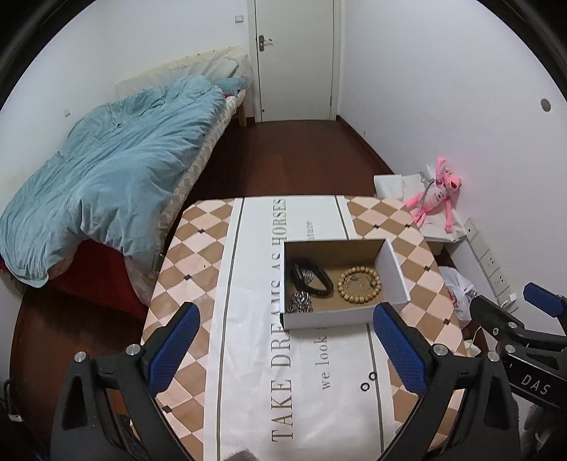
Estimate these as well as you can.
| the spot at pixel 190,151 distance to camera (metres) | 0.625 |
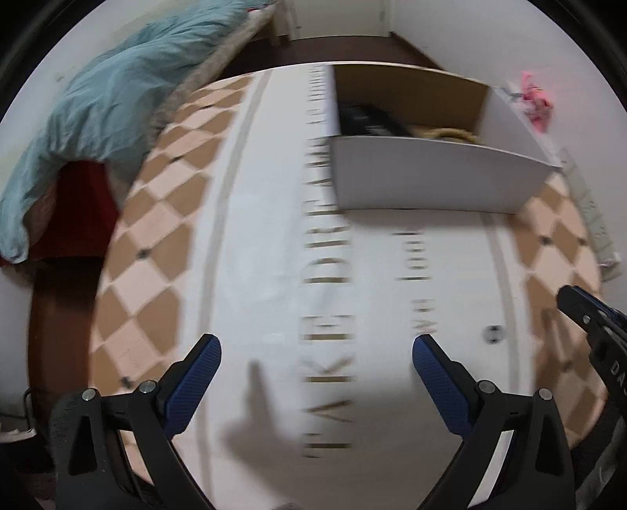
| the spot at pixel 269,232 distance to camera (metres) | 0.177 |
